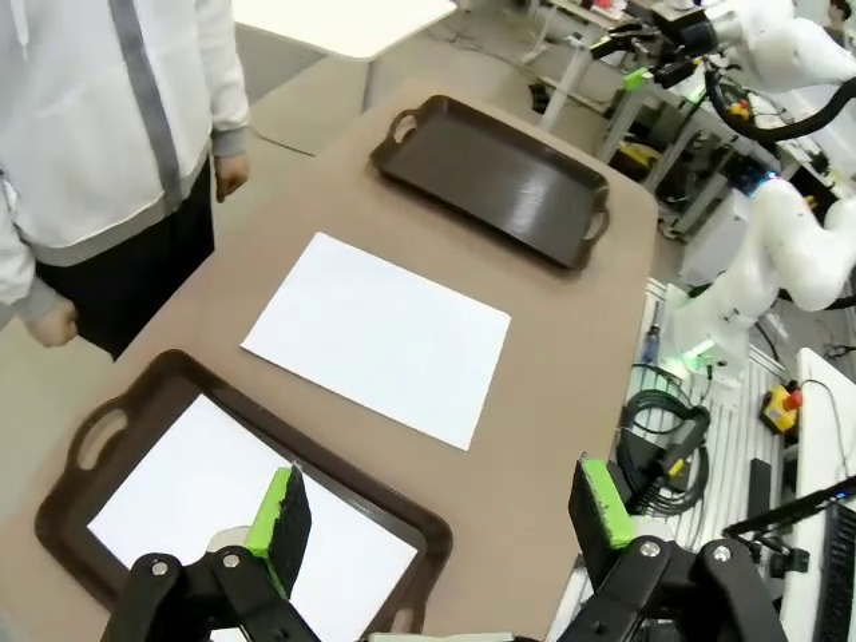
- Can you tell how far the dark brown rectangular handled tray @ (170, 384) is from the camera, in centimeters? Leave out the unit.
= 50.6
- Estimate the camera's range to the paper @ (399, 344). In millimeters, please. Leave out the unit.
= 615
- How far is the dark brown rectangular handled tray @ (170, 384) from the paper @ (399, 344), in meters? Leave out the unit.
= 0.290
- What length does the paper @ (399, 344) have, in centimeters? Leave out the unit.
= 29.9
